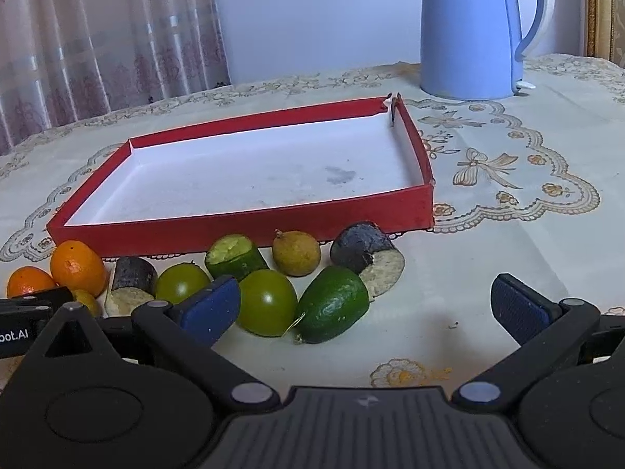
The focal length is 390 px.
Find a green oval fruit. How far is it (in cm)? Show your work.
Position in the image: (336, 298)
Edge pixels: (307, 288), (347, 328)
Size in the image = sqrt((347 - 307)^2 + (328 - 288)^2) = 57 px
Physical size: about 2.8 cm
Distance = focal length * physical size / size in the image = 390 * 2.8 / 57 = 19.2 cm
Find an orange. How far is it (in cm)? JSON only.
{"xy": [77, 267], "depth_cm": 20.0}
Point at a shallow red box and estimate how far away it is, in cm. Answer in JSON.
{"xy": [319, 169], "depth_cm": 35.1}
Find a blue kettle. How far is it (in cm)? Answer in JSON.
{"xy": [475, 44], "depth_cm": 47.4}
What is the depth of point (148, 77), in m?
1.098
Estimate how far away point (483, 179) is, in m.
0.312
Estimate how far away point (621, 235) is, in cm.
22.9
